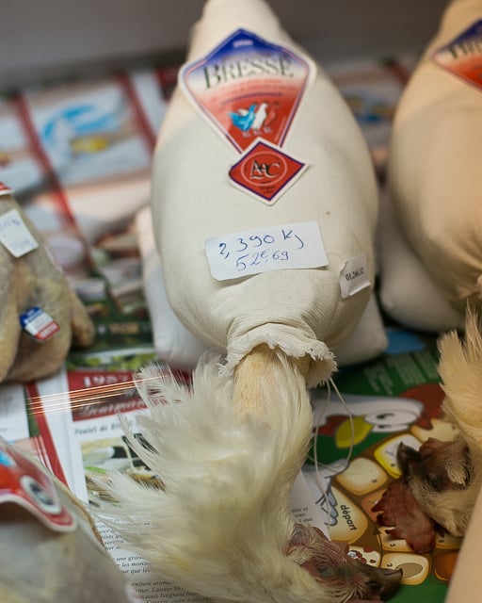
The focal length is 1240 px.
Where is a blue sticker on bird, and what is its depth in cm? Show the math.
Position in the image: (249, 88)
Edge pixels: (180, 86), (306, 89)
Size in the image = sqrt((306 - 180)**2 + (89 - 86)**2) = 126 px
Physical size ~ 9.2 cm
Distance = focal length * physical size / size in the image = 1240 * 9.2 / 126 = 90.5 cm
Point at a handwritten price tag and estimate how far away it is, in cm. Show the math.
Position in the image: (265, 251)
Edge pixels: (207, 258), (322, 243)
Size in the image = sqrt((322 - 207)**2 + (258 - 243)**2) = 116 px
Physical size ~ 7.4 cm
Distance = focal length * physical size / size in the image = 1240 * 7.4 / 116 = 79.1 cm
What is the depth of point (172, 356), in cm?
88.9
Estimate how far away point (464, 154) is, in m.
0.847
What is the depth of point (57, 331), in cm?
87.5
